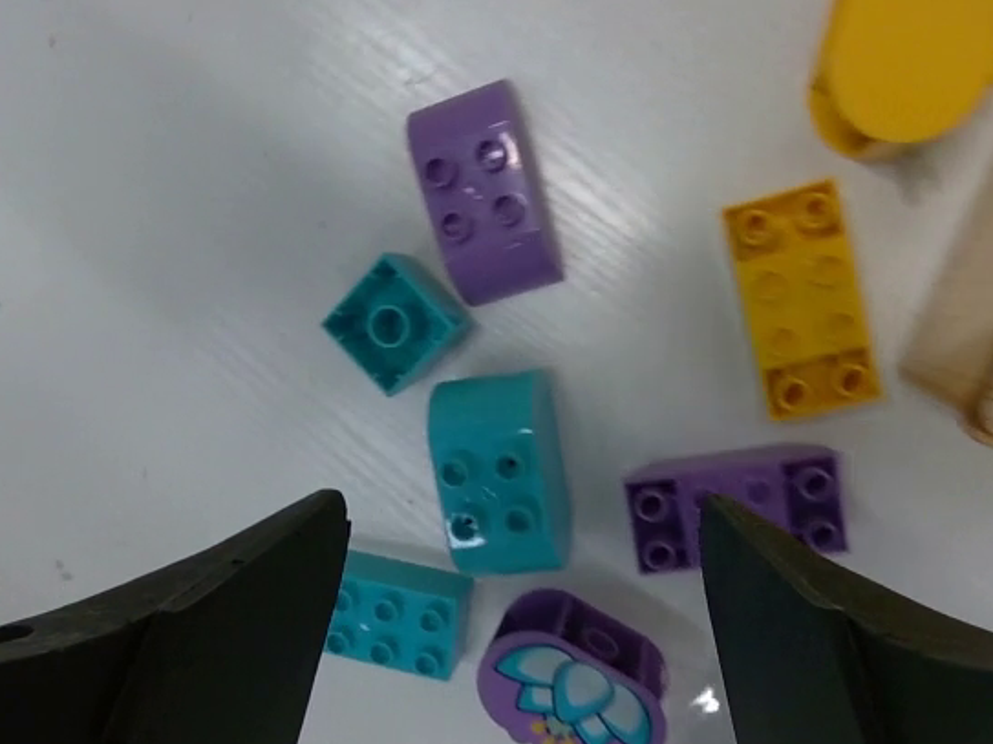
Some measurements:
Rotate this image 180 degrees: would the small teal brick located at 399,320 then appear higher than the purple brick located at 469,141?
A: no B: yes
B
If the small teal brick located at 399,320 were pushed farther away from the gripper in the camera view, which side of the gripper would it end up on, left or right?
A: left B: right
A
In an image editor, if I drag the small teal brick located at 399,320 horizontally until it overlaps the gripper, which direction, left or right, do I drag?
A: left B: right
B
